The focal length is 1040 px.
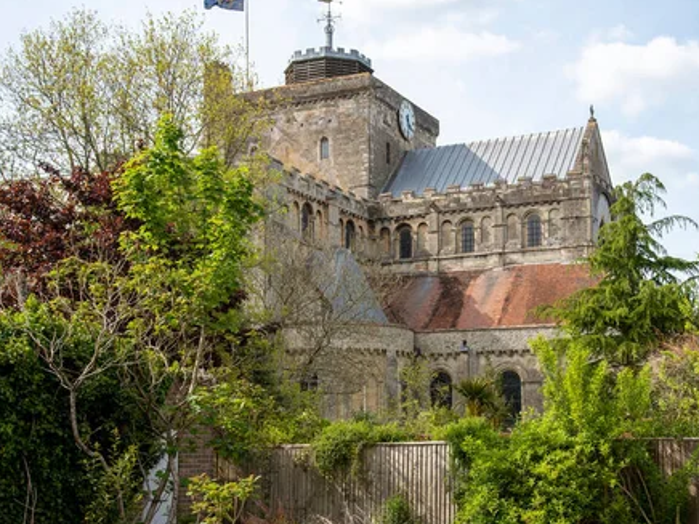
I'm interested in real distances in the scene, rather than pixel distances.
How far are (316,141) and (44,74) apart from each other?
85.3ft

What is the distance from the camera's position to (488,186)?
5194 centimetres

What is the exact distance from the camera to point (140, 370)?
14766 mm

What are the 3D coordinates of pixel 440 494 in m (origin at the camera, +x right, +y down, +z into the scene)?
(1.54, 3.95, 17.64)

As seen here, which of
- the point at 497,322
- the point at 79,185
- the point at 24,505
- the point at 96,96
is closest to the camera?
the point at 24,505

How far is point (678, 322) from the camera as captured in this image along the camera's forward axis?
97.2 feet

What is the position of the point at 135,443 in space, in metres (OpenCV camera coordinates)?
(-2.96, 2.51, 14.48)

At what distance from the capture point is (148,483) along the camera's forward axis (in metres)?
14.9

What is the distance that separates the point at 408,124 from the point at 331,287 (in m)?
23.7

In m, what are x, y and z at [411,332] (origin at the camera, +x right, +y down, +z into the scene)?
(2.63, 3.00, 44.19)

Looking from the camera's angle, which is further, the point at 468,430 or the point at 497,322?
the point at 497,322

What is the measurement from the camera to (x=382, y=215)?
5317cm

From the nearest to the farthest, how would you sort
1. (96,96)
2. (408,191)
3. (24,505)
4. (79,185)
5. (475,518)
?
(24,505)
(475,518)
(79,185)
(96,96)
(408,191)

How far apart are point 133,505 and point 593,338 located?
1911cm

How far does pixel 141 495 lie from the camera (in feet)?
45.5

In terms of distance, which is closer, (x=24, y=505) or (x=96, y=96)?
(x=24, y=505)

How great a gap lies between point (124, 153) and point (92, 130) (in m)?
2.21

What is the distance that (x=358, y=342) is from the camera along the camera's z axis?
130 feet

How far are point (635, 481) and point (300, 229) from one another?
29.9 m

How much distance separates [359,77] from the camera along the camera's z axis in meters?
54.8

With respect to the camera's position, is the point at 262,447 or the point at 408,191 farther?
the point at 408,191

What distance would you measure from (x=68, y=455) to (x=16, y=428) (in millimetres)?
883

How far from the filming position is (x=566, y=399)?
16224 millimetres
